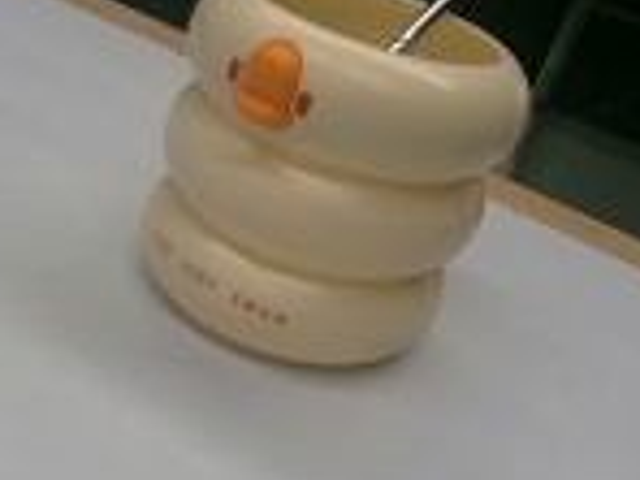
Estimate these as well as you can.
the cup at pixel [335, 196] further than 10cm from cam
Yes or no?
Yes
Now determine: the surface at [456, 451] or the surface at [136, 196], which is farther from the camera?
Comparing how far the surface at [456, 451] and the surface at [136, 196] are from the camera, the farther is the surface at [136, 196].
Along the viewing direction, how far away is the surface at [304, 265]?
The distance from the camera to the surface at [304, 265] is 27.1cm.
